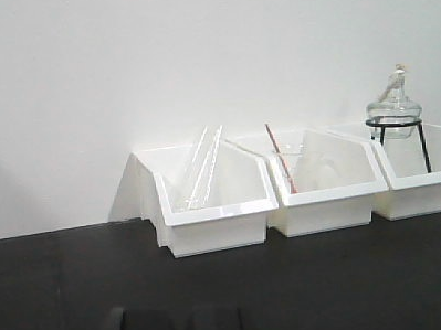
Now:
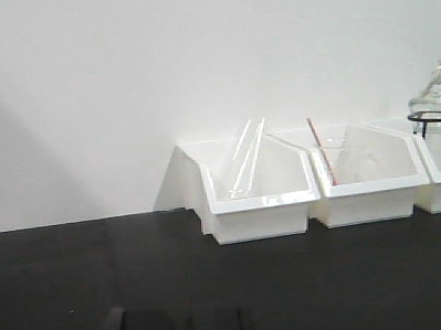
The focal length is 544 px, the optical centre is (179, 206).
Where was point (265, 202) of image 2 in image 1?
[222, 212]
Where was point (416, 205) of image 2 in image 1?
[374, 212]
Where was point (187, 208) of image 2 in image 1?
[143, 218]
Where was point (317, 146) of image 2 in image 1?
[276, 152]
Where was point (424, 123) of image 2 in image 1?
[382, 128]
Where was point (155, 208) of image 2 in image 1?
[109, 218]
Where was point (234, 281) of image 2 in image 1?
[190, 298]
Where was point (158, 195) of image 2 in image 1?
[113, 205]
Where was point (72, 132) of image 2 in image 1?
[19, 141]
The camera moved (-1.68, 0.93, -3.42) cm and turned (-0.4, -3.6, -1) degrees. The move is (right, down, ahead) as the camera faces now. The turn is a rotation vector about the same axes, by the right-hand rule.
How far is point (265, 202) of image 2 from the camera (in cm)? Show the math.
In image 1: (222, 212)
Lens distortion: small
Without the rotation = (222, 212) rotated by (0.4, 3.6, 1) degrees = (257, 209)
Shift in x = 257 - 265 = -8 px, too small to triangulate
Depth ~ 71.5 cm
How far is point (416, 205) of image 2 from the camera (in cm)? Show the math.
In image 1: (374, 212)
Lens distortion: small
Without the rotation = (374, 212) rotated by (0.4, 3.6, 1) degrees = (413, 212)
Shift in y = 212 - 205 = 7 px, too small to triangulate
Depth ~ 81.8 cm
